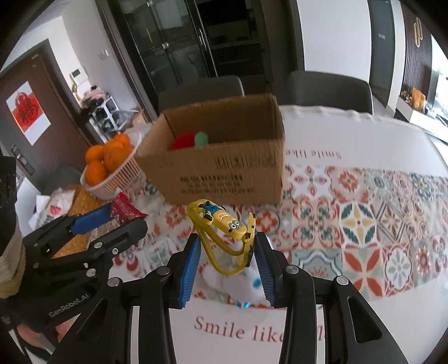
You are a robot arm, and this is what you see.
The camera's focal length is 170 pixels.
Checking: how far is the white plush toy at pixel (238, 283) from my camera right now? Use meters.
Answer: Approx. 0.20 meters
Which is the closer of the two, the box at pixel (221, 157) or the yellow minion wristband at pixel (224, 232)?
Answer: The yellow minion wristband
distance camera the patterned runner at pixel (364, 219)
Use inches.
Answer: Approx. 10 inches
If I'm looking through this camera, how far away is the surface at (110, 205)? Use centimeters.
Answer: Approx. 15 centimeters
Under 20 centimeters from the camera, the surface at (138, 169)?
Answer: No
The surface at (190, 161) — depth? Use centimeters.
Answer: Approx. 24 centimeters
